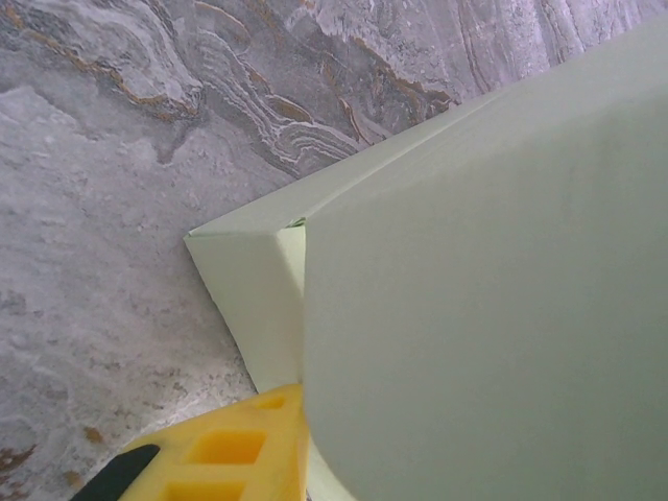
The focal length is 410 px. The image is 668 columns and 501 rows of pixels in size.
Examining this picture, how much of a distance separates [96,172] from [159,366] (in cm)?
4.6

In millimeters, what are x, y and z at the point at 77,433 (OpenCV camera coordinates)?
(-54, 38, 84)

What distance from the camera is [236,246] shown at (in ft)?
0.29

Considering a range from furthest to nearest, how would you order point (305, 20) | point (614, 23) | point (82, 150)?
point (614, 23), point (305, 20), point (82, 150)

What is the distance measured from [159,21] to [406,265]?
8.4cm

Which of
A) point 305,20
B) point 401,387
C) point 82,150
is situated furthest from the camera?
point 305,20

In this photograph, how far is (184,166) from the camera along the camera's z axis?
3.96 inches

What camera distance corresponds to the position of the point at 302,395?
8.1 cm

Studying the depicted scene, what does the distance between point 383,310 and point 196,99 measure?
73 mm

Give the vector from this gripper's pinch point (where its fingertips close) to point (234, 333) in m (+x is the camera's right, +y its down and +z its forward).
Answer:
(-0.029, -0.014, 0.014)

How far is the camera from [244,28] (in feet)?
0.37

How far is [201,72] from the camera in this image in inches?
4.09

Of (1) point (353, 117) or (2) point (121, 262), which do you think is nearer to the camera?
(2) point (121, 262)

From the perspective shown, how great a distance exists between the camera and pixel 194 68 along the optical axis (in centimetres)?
10.2

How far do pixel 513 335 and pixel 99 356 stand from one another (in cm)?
8.2

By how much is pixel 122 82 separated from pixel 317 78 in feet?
0.20

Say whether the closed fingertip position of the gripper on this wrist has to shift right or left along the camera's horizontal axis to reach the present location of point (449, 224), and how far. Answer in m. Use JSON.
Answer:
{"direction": "right", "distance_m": 0.016}

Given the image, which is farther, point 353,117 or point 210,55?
point 353,117

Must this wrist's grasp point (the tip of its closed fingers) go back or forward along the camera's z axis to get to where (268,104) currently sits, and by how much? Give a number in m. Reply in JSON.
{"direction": "forward", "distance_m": 0.025}

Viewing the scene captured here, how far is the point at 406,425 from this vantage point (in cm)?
6.3

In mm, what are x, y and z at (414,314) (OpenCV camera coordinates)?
(12, 10, 65)

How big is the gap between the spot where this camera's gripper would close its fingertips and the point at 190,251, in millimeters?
52

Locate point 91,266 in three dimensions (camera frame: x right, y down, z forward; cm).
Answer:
(-5.3, 0.3, 8.6)

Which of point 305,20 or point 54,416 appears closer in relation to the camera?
point 54,416

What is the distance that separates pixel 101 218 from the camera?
0.09 m

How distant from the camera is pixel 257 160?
115mm

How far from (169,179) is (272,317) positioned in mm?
42
